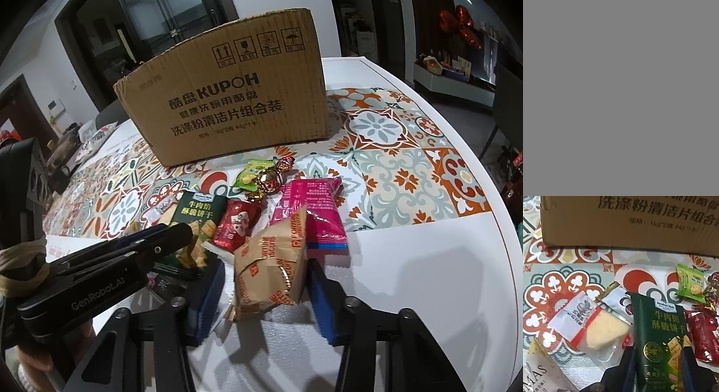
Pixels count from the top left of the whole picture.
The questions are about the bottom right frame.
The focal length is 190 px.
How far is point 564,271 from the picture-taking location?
17.5 cm

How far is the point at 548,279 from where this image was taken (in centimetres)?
16.8

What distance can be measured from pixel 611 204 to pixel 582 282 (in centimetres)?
7.3

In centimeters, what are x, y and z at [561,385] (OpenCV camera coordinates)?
(-3.6, 5.0, 9.7)

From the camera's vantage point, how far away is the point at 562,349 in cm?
13.3

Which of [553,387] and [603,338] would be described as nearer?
[553,387]

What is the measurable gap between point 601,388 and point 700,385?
44mm

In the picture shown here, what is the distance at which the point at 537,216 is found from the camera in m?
0.224

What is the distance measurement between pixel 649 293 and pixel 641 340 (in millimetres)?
65

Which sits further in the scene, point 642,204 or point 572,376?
point 642,204

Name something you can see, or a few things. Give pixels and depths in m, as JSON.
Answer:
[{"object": "small green candy", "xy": [690, 284], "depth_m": 0.171}, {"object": "dark green biscuit packet", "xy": [660, 341], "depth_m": 0.123}, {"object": "red packet", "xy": [704, 338], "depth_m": 0.135}, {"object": "cheese wedge", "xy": [595, 328], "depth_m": 0.136}]

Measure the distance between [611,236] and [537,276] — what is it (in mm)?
81

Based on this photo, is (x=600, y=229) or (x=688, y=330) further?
(x=600, y=229)

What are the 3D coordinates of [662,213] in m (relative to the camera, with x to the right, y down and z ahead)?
(0.036, -0.076, 0.166)

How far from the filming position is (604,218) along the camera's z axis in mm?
166

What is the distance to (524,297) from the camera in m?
0.152

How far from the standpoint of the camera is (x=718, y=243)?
0.670ft

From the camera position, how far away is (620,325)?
14.1 centimetres
